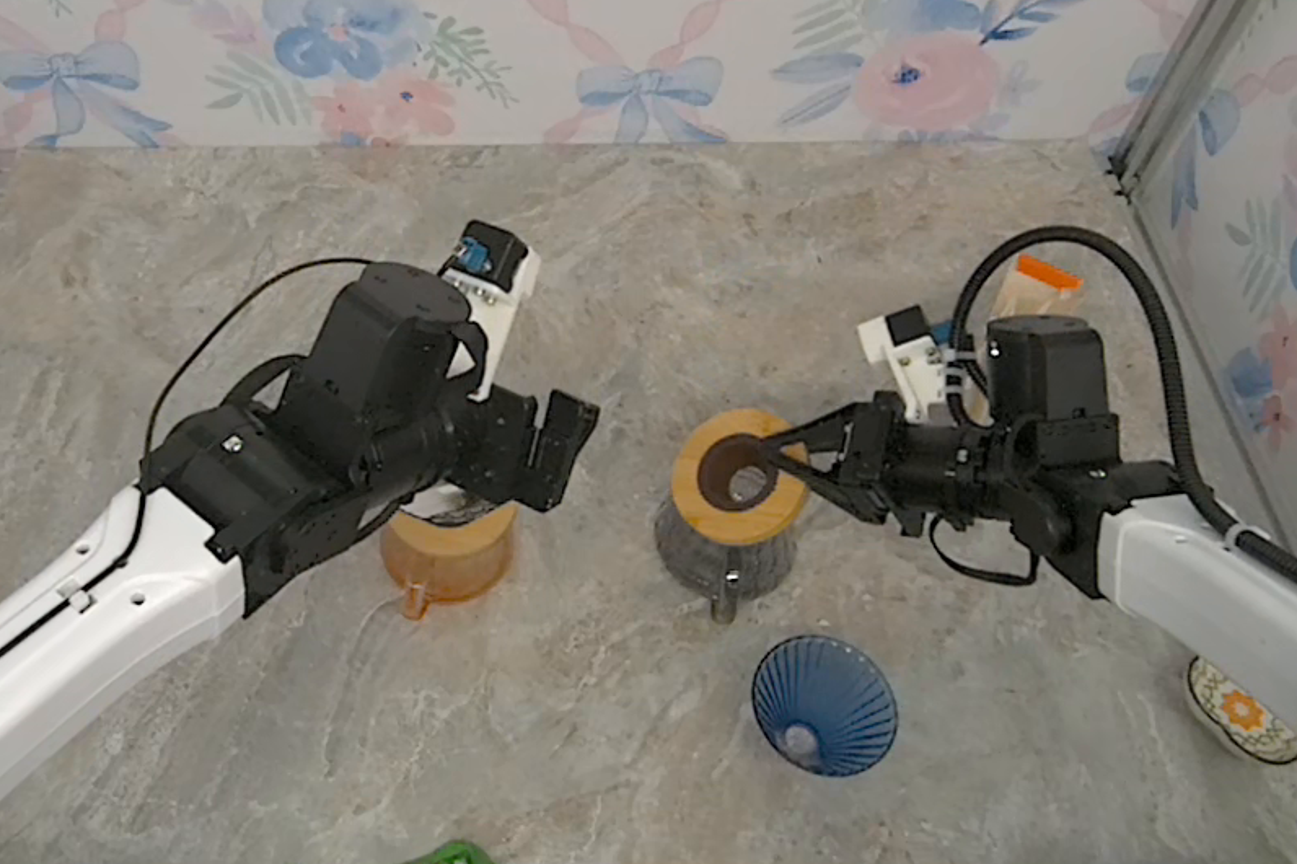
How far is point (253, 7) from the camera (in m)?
1.128
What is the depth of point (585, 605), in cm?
93.4
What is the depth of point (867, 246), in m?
1.164
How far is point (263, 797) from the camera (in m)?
0.843
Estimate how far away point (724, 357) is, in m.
1.084
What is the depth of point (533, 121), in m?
1.241
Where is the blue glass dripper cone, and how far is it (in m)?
(825, 709), 0.847 m
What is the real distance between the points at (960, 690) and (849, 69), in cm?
59.0
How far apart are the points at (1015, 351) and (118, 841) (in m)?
0.665
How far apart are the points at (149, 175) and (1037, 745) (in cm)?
92.4
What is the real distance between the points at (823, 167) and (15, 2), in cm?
79.4
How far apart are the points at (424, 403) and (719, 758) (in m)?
0.438
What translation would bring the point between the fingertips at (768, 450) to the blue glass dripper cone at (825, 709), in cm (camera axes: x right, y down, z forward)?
3.6, 17.8, -1.6
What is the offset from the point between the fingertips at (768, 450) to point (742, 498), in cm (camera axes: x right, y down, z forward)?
-2.0, 3.2, -0.7
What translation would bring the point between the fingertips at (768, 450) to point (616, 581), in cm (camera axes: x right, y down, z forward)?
-9.8, 11.3, 8.5
